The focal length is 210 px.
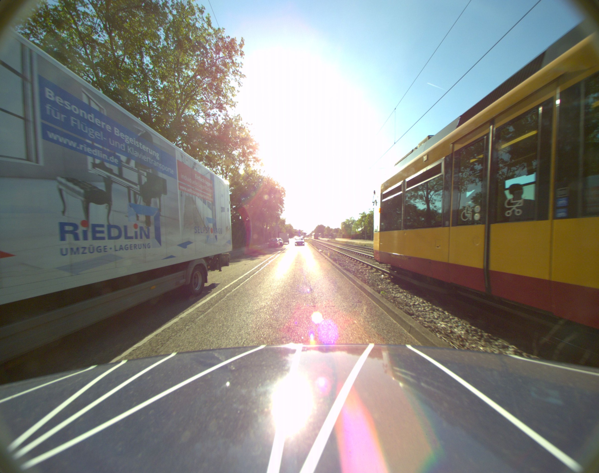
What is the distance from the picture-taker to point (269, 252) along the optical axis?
23.6m

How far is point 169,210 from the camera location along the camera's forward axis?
458 centimetres

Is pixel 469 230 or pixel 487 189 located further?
pixel 469 230

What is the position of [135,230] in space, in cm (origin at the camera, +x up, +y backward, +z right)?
(14, -363, -285)

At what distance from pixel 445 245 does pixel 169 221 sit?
5.58 meters

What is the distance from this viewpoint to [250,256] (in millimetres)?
18630

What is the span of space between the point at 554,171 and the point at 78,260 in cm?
557

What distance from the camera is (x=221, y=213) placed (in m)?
7.58

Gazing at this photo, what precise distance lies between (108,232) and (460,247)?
5515 millimetres

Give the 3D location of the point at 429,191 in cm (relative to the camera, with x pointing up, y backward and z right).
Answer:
(164, -734, 450)

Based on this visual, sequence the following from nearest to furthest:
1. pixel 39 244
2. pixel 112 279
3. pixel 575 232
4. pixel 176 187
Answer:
pixel 575 232 < pixel 39 244 < pixel 112 279 < pixel 176 187

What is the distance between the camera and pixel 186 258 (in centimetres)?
512

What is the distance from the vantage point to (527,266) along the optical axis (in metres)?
2.45

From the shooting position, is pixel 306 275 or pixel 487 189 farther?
pixel 306 275

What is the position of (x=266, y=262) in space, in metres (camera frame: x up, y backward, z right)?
(-1.59, -13.89, -2.23)

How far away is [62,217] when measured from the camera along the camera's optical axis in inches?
98.9

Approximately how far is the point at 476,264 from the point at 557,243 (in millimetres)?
1053

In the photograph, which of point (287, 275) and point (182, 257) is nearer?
point (182, 257)

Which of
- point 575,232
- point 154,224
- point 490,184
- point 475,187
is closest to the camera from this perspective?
point 575,232

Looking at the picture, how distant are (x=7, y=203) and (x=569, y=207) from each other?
5.49m

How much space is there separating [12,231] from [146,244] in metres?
1.77

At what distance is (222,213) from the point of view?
7.67 meters

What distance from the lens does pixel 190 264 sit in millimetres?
5304
